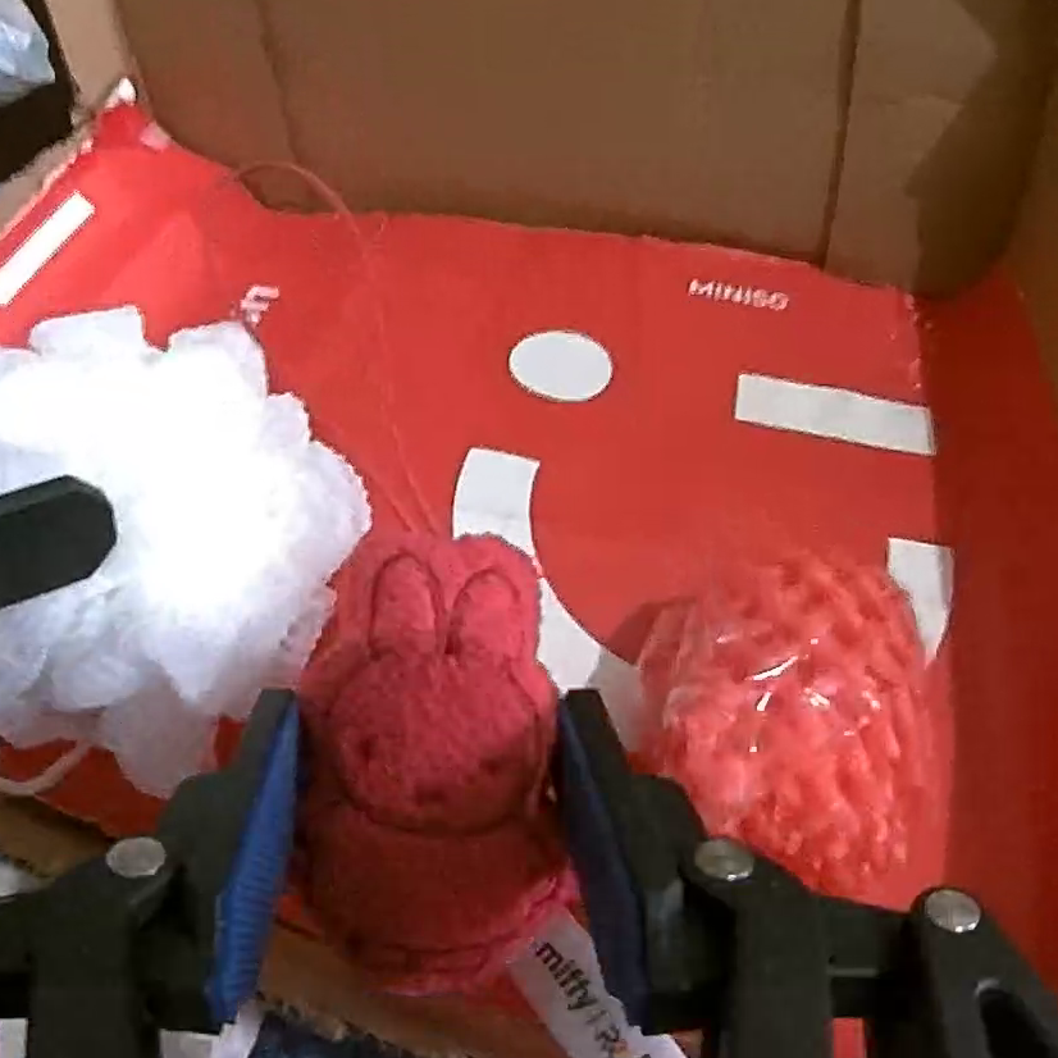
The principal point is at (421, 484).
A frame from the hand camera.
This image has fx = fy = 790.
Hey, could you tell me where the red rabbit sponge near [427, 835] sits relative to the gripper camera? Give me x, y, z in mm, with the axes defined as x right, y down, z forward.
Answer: (0, 44, 101)
